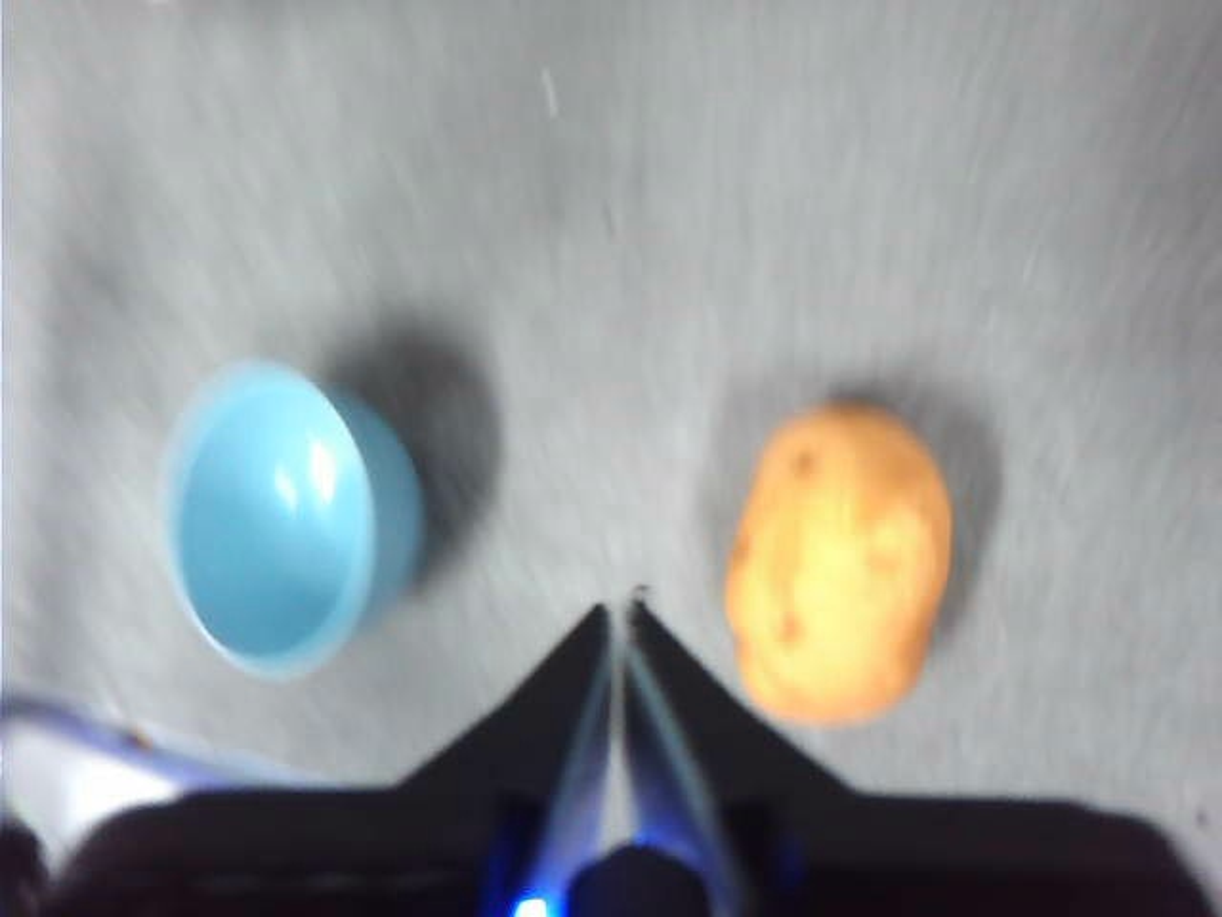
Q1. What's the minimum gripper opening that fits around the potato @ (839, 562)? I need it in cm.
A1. 6.1

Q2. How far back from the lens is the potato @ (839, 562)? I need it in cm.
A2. 23.6

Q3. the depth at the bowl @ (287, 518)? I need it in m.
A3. 0.402

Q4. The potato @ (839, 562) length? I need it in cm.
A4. 9.5

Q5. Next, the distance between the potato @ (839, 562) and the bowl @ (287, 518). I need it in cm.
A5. 27.3

